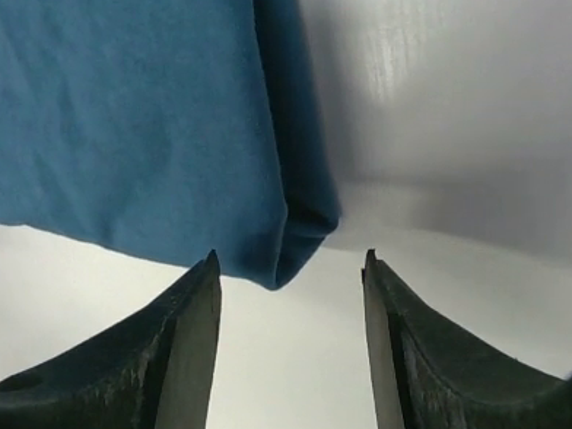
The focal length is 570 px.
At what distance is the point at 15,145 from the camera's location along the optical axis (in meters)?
0.220

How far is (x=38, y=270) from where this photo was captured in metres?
0.309

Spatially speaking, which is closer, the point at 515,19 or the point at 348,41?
the point at 515,19

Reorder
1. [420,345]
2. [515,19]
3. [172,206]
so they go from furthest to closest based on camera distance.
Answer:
[172,206], [515,19], [420,345]

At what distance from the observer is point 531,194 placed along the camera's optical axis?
136 millimetres

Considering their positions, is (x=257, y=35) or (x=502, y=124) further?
(x=257, y=35)

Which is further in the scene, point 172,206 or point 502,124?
point 172,206

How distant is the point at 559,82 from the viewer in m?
0.119

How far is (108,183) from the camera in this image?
19.5cm

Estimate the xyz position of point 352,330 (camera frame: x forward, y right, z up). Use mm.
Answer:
(198, 23, -40)

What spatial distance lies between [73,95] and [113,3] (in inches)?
1.55

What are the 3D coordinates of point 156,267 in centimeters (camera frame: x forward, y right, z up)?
(24.4, -5.4, -2.2)

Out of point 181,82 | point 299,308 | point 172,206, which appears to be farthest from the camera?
point 299,308

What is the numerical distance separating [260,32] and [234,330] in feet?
0.424

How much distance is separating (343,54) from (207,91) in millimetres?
38

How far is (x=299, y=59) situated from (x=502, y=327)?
0.311ft

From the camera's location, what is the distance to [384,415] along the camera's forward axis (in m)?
0.109

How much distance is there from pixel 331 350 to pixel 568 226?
0.102 m

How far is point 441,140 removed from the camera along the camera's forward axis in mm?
142

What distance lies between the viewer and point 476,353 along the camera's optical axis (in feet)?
0.276

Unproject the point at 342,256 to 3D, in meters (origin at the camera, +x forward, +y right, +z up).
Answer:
(0.182, 0.018, -0.013)

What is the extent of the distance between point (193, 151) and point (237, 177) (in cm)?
1.6

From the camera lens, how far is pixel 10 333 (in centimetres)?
38.6
